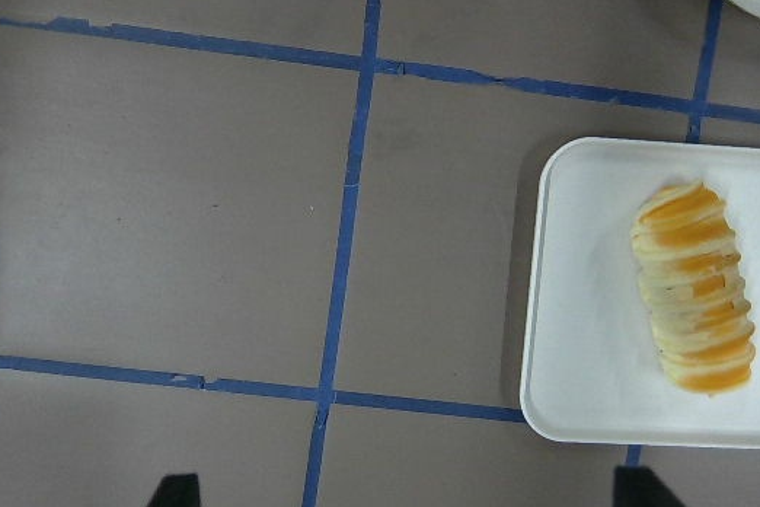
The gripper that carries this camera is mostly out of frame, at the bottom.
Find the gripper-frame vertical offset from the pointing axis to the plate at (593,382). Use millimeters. down: 84
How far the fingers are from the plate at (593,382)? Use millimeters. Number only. 379
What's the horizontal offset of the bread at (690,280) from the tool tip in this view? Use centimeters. right: 21.4
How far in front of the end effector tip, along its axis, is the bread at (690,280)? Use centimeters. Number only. 29.6
